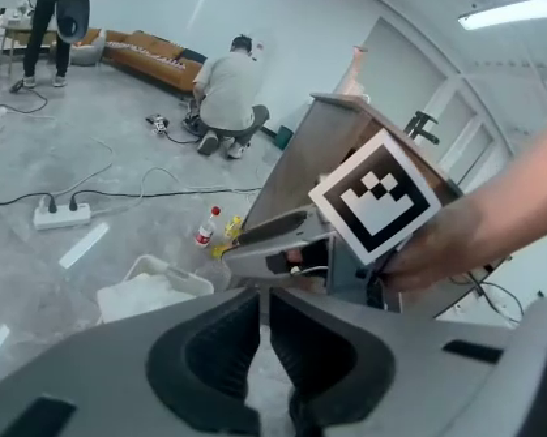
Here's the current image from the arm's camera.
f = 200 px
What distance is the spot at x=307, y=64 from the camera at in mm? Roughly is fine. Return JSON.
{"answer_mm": 2381}
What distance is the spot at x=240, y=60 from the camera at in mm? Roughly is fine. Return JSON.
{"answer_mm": 1126}
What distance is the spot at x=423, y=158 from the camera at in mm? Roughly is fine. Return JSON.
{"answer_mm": 284}
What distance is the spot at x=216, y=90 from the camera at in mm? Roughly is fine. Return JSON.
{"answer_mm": 1193}
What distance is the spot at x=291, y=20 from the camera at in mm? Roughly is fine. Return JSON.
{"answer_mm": 1997}
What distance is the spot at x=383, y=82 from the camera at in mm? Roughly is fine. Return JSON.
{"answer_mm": 2450}
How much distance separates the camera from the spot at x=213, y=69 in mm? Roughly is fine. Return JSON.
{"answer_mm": 1161}
